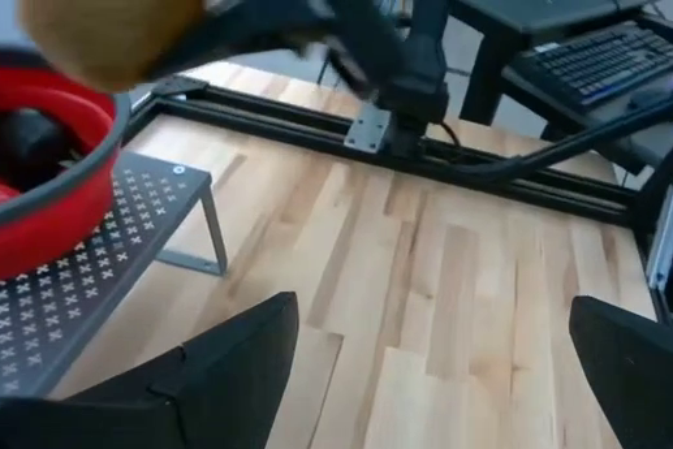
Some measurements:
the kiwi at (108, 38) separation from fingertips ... 170 millimeters
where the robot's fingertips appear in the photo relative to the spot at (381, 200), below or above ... below
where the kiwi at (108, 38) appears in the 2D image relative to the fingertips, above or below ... above
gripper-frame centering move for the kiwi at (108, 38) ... left: 126 millimeters, up: 74 millimeters
